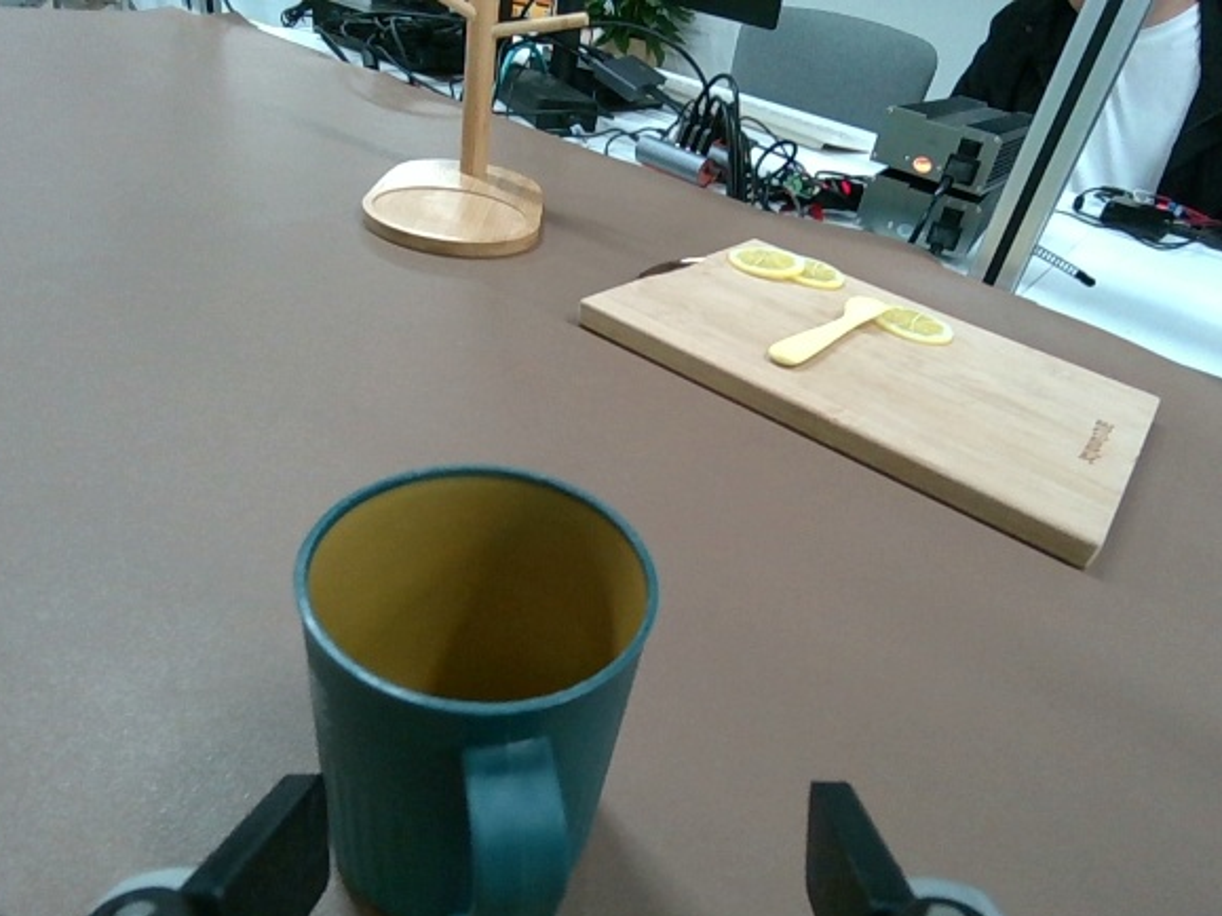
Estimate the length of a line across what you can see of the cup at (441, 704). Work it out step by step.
Real size ≈ 11.9 cm
Opposite edges: (380, 911), (511, 472)
Size in pixels = √((511 − 380)² + (911 − 472)²) = 458 px
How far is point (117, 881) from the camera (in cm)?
21.1
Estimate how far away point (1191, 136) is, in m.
1.34
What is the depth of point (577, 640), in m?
0.24
